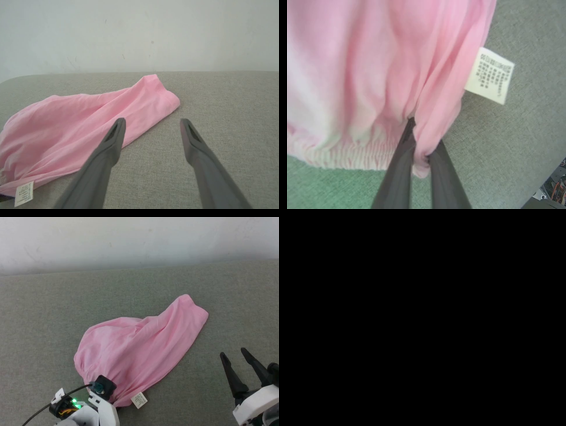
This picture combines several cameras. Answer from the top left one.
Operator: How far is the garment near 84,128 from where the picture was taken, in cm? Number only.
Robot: 25.8
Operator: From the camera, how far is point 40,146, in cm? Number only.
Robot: 24.7
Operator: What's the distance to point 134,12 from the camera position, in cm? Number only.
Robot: 46.9
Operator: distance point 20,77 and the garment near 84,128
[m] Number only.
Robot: 0.533
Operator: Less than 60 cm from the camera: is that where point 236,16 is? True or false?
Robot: True.
